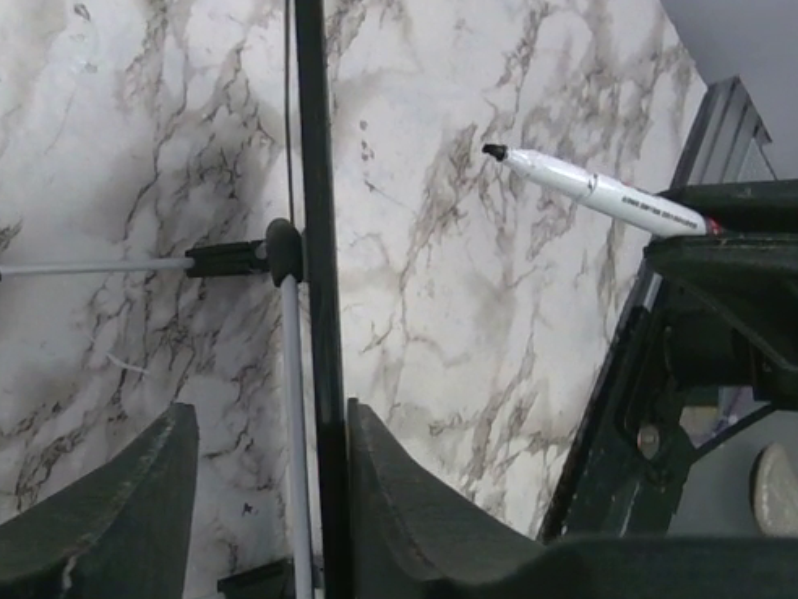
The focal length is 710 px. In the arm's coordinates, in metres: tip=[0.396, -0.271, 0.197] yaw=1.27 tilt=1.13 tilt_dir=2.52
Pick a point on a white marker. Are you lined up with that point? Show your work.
White marker: at (647, 211)
Going straight down, the gripper lands at: (46, 428)
Gap right in the picture ≈ 0.109 m
Gap up in the picture ≈ 0.059 m
Picture right, in the arm's axes = (cos(yaw), sin(yaw)) = (cos(1.27), sin(1.27)) = (0.296, 0.955)
Picture up, in the arm's axes = (-sin(yaw), cos(yaw)) = (-0.955, 0.296)
Move = gap right * picture right + gap up * picture up = 0.109 * (0.296, 0.955) + 0.059 * (-0.955, 0.296) = (-0.024, 0.122) m
New position = tip + move = (0.396, -0.271) + (-0.024, 0.122) = (0.372, -0.149) m
Distance to move = sqrt((-0.024)^2 + 0.122^2) = 0.124 m
Lined up (within 0.02 m)? 0.124 >= 0.02, so no
